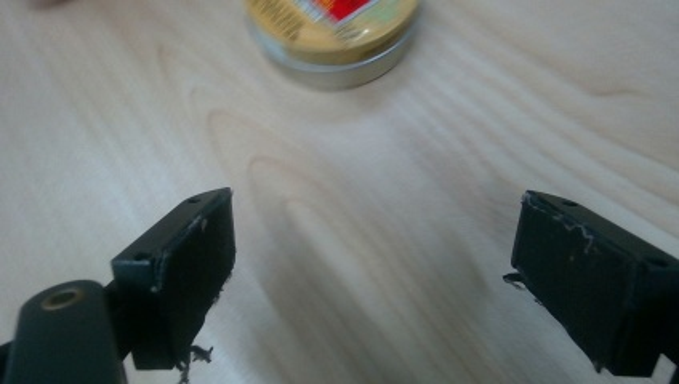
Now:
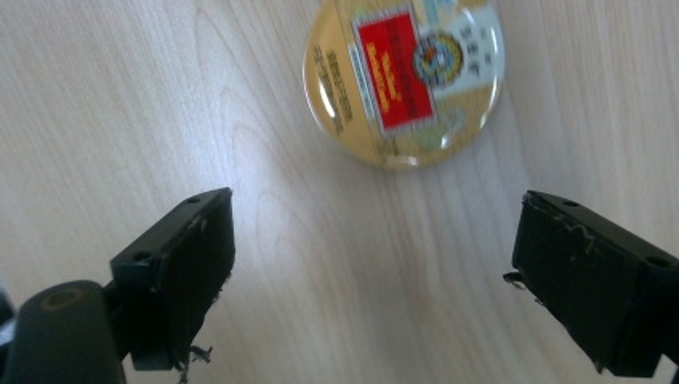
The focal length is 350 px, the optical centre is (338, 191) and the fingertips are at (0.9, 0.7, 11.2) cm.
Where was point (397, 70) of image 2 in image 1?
out of view
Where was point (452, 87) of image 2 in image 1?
out of view
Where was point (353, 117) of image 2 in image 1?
[302, 25]
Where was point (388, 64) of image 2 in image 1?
out of view
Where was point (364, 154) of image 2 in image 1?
[325, 48]
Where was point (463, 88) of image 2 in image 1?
out of view
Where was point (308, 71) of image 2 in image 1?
[248, 11]
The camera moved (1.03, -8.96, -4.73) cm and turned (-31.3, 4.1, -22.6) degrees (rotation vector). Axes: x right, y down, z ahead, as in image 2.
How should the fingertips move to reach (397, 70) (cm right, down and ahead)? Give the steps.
In image 1: out of view, so can't triangulate
Depth by eye ≈ 11.8 cm
Right of the camera = (x - centre x) × depth / focal length = (397 - 338) × 11.8 / 350 = 2.0 cm
Down from the camera = (y - centre y) × depth / focal length = (70 - 191) × 11.8 / 350 = -4.1 cm
Offset = (right, down, depth) - fingertips = (2.0, -4.1, 11.8) - (0.9, 0.7, 11.2) = (1.1, -4.8, 0.6) cm
Would the fingertips close on that exact spot? no
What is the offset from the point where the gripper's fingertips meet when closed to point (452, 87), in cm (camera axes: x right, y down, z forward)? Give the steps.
In image 1: out of view, so can't triangulate
Depth by eye ≈ 12.0 cm
Right of the camera = (x - centre x) × depth / focal length = (452 - 338) × 12.0 / 350 = 3.9 cm
Down from the camera = (y - centre y) × depth / focal length = (87 - 191) × 12.0 / 350 = -3.6 cm
Offset = (right, down, depth) - fingertips = (3.9, -3.6, 12.0) - (0.9, 0.7, 11.2) = (3.0, -4.3, 0.8) cm
Would the fingertips close on that exact spot? no
